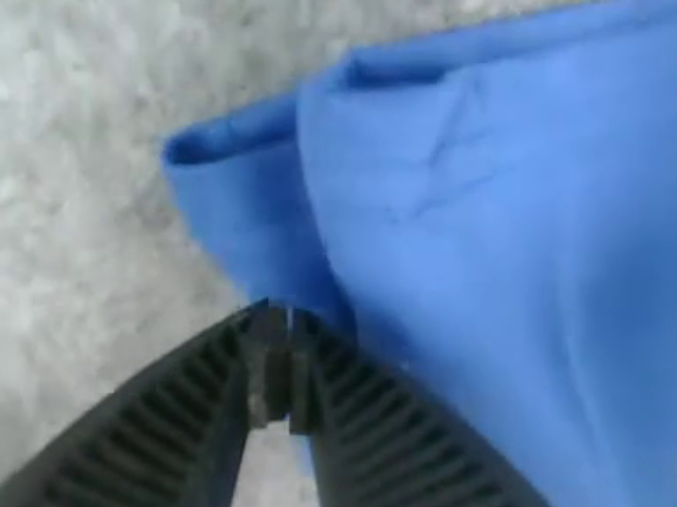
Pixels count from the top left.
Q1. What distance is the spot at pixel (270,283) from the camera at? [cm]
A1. Roughly 13.6cm

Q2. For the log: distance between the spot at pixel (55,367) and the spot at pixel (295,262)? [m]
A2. Roughly 0.056m

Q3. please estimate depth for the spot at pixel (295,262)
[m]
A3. Roughly 0.136m

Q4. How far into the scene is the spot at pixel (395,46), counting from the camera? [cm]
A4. Roughly 13.1cm

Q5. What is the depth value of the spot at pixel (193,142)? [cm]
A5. Roughly 13.7cm

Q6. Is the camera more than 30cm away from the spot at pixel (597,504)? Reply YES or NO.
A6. NO

